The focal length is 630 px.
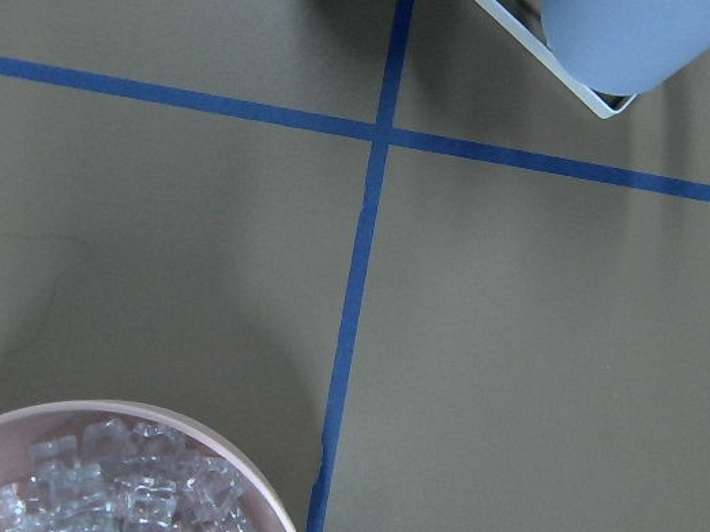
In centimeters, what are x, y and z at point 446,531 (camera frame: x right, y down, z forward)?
(5.4, 15.8, 37.8)

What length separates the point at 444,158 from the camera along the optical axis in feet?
1.228

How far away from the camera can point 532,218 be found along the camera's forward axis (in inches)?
14.93

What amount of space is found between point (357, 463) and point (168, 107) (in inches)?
9.29

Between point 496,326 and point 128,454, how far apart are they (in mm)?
222

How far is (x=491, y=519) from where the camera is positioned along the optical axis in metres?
0.380

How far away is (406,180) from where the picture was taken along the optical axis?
373 mm

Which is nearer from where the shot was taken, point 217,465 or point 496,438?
point 217,465

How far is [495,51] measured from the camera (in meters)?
0.375

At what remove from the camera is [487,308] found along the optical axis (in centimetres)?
37.8

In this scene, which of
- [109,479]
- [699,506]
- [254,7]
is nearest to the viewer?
[109,479]

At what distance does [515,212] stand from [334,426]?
0.167 m

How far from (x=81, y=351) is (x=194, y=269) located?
80 millimetres

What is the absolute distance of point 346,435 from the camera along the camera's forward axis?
37.2cm

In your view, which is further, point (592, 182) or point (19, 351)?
point (592, 182)

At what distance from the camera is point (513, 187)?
0.378 metres

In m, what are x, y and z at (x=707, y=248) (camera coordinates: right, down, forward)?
(0.215, -0.010, 0.389)

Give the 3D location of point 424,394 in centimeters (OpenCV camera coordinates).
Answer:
(4.1, 7.7, 37.6)

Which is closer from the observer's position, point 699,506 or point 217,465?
point 217,465

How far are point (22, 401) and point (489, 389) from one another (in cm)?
27.2

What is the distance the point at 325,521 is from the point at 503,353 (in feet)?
0.476

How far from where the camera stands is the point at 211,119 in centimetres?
36.3

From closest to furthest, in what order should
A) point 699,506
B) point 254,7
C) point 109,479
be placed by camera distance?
point 109,479
point 254,7
point 699,506
